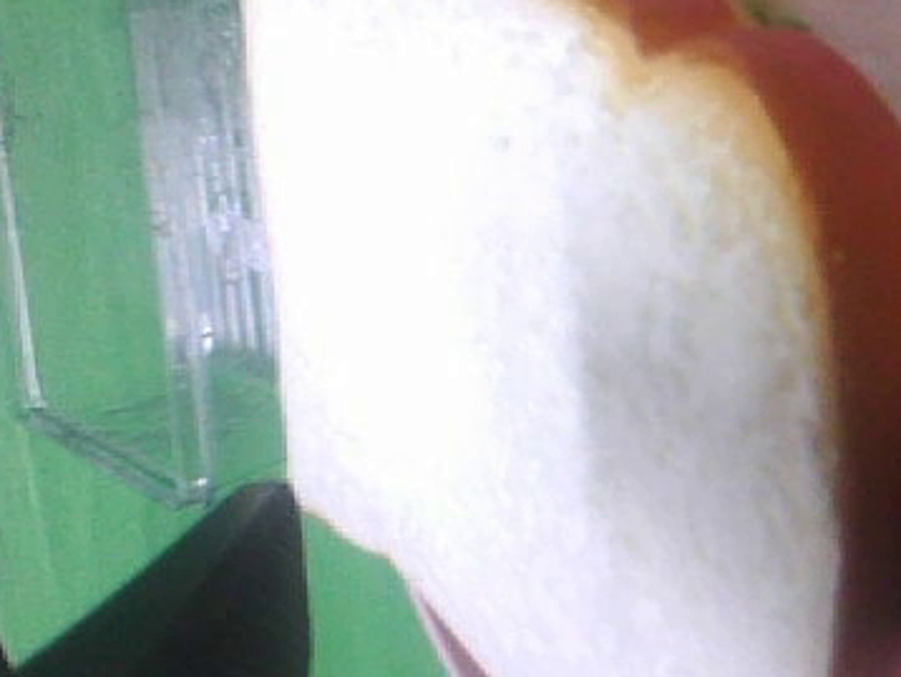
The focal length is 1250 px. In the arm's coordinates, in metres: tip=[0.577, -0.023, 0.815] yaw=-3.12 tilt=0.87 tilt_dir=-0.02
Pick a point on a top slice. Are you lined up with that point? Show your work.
Top slice: pixel (562, 381)
Where the gripper would land if lowered straight down: (682, 523)
Gap right in the image: about -0.022 m
Gap up in the image: about 0.007 m
Image right, in the arm's axes = (cos(yaw), sin(yaw)) = (cos(-3.12), sin(-3.12)) = (-1.000, -0.022)
Image up, in the arm's axes = (-sin(yaw), cos(yaw)) = (0.022, -1.000)
Move = gap right * image right + gap up * image up = -0.022 * (-1.000, -0.022) + 0.007 * (0.022, -1.000) = (0.022, -0.007) m
New position = tip + move = (0.577, -0.023) + (0.022, -0.007) = (0.599, -0.030) m
Length of the move = sqrt(0.022^2 + (-0.007)^2) = 0.023 m
Lined up (within 0.02 m)? 0.023 >= 0.02, so no
